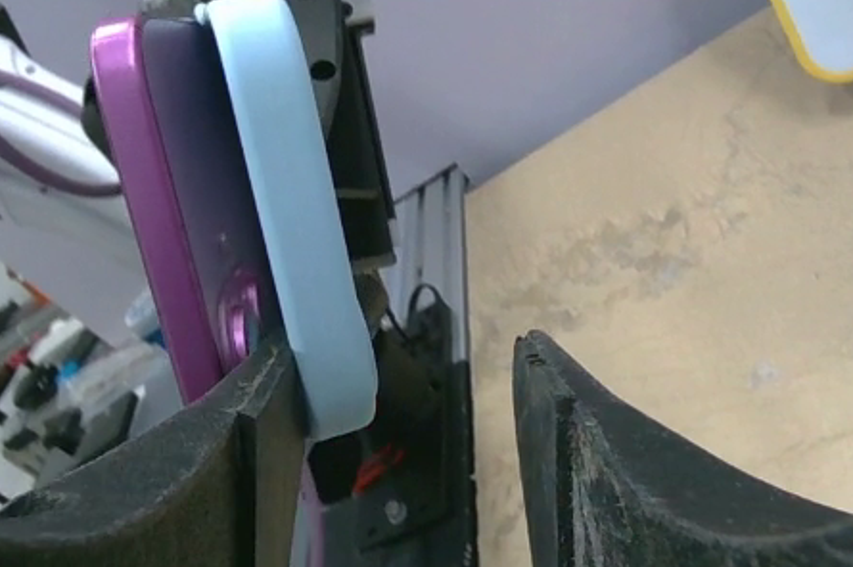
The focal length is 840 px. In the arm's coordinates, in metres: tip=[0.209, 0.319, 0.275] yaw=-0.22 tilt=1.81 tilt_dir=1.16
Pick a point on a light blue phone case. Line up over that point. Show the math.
Light blue phone case: at (252, 25)
Going straight down, the gripper lands at: (409, 345)
Offset right in the picture ≈ 0.016 m, ignoring height (the point only appears left of the landing spot because of the viewpoint)
Offset up in the picture ≈ 0.006 m
Picture right, in the arm's axes = (cos(yaw), sin(yaw)) = (cos(-0.22), sin(-0.22)) = (0.976, -0.218)
Picture up, in the arm's axes = (-sin(yaw), cos(yaw)) = (0.218, 0.976)
Move = offset right × picture right + offset up × picture up = 0.016 × (0.976, -0.218) + 0.006 × (0.218, 0.976) = (0.017, 0.002) m
New position = tip + move = (0.209, 0.319) + (0.017, 0.002) = (0.226, 0.321) m
Length of the move = √(0.017² + 0.002²) = 0.017 m
Lined up to begin with (within 0.02 m)? 0.017 < 0.02, so yes
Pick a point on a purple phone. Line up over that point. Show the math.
Purple phone: at (156, 64)
Going straight down, the gripper lands at: (409, 345)
Offset right in the picture ≈ 0.001 m
Offset up in the picture ≈ 0.006 m
Picture right, in the arm's axes = (cos(yaw), sin(yaw)) = (cos(-0.22), sin(-0.22)) = (0.976, -0.218)
Picture up, in the arm's axes = (-sin(yaw), cos(yaw)) = (0.218, 0.976)
Move = offset right × picture right + offset up × picture up = 0.001 × (0.976, -0.218) + 0.006 × (0.218, 0.976) = (0.002, 0.006) m
New position = tip + move = (0.209, 0.319) + (0.002, 0.006) = (0.211, 0.325) m
Length of the move = √(0.002² + 0.006²) = 0.006 m
Lined up to begin with (within 0.02 m)? 0.006 < 0.02, so yes
